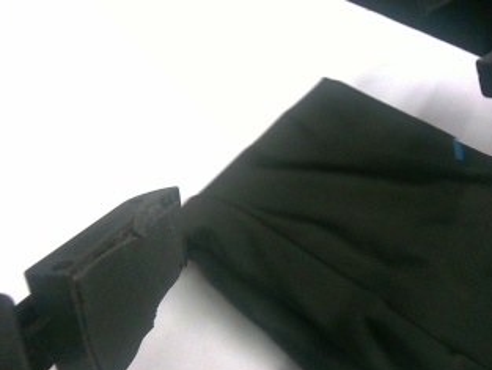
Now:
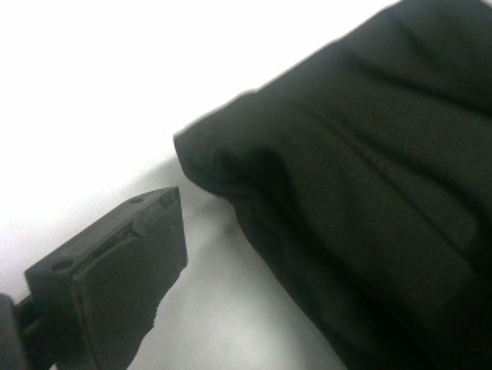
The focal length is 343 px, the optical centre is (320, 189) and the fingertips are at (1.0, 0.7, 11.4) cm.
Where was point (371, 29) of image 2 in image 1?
[274, 131]
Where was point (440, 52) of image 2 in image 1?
[326, 133]
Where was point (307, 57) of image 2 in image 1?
[228, 164]
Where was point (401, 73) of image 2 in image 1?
[297, 157]
